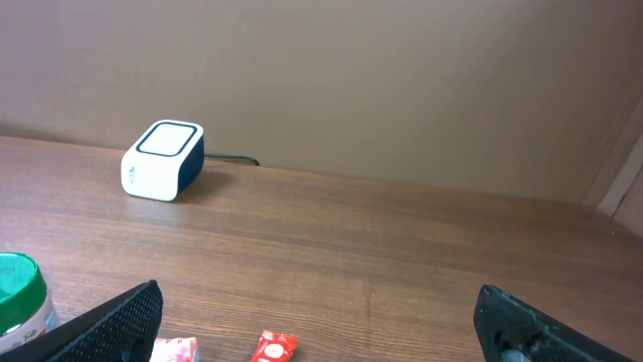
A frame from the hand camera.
Measure how far the container at x=27, y=311 sits above or below the gripper's centerline in the wrist view. Shift 98 mm down to line up.
How far does the long red snack bar at x=277, y=345 sit to either side of the jaws? 35 mm to the left or so.
Which side of the fingers is the container at x=27, y=311 on, and how far over? 194 mm to the left or so.
Looking at the image, how far left or right of the fingertips is the green bottle cap at x=23, y=287? From here, 195 mm to the left.
wrist view, fingers at the long red snack bar at x=277, y=345, up or down? Down, as the camera sees it.
What advance is still needed to bring the fingertips level with the green bottle cap at x=23, y=287? Around 91 mm to go.
